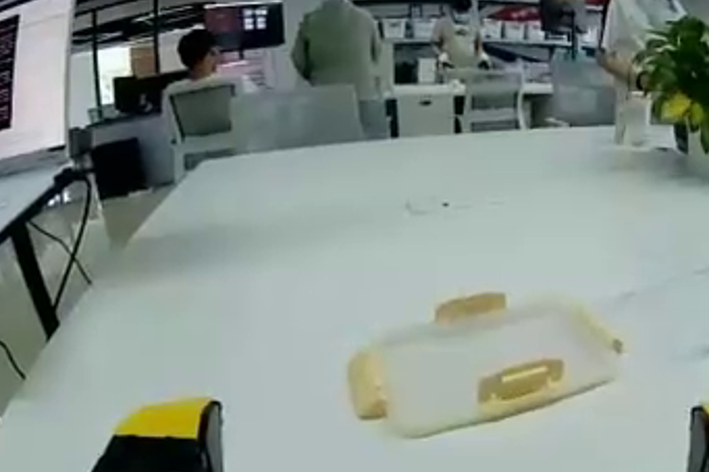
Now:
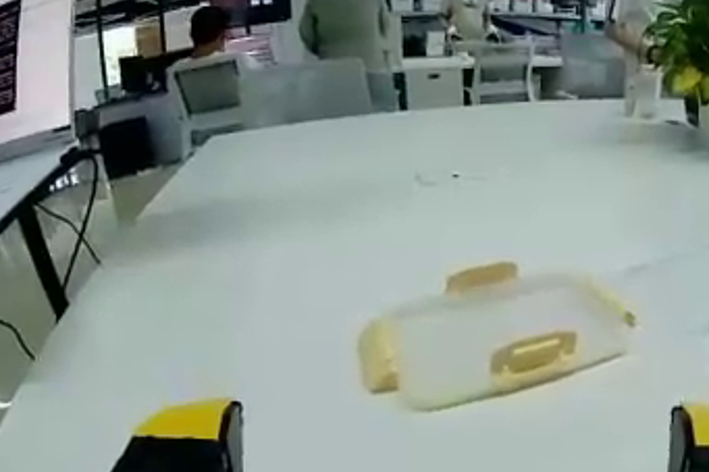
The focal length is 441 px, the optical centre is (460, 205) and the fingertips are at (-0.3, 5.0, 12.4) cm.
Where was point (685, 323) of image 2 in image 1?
[673, 348]
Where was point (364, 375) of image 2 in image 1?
[353, 402]
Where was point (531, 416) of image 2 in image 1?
[520, 442]
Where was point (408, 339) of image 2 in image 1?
[396, 368]
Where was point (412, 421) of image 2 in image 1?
[401, 447]
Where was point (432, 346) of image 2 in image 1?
[420, 374]
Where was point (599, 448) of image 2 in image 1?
out of view
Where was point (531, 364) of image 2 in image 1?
[518, 392]
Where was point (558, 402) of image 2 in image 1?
[547, 427]
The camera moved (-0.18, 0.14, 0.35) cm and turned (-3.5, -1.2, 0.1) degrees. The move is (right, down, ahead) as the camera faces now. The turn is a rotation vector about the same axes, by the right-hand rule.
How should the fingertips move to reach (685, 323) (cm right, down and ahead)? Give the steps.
Match in image 1: (673, 348)
Lens distortion: too large to triangulate
Estimated depth ~ 31.0 cm
Right of the camera ~ 18.0 cm
Down from the camera ~ 9.4 cm
Offset = (right, down, depth) - fingertips = (18.0, 9.4, 31.0) - (-0.3, 5.0, 12.4) = (18.3, 4.4, 18.6) cm
Between the fingers? no
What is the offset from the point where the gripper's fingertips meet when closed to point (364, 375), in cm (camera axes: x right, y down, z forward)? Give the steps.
Match in image 1: (353, 402)
Lens distortion: too large to triangulate
Estimated depth ~ 27.7 cm
Right of the camera ~ -6.4 cm
Down from the camera ~ 11.5 cm
Offset = (right, down, depth) - fingertips = (-6.4, 11.5, 27.7) - (-0.3, 5.0, 12.4) = (-6.1, 6.5, 15.3) cm
Between the fingers? no
